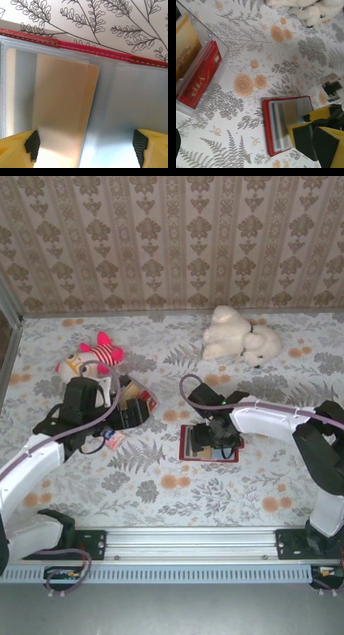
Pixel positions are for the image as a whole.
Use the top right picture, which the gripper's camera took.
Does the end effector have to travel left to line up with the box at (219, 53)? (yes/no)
Yes.
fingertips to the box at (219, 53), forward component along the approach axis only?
5.0 inches.
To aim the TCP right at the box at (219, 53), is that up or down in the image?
Up.
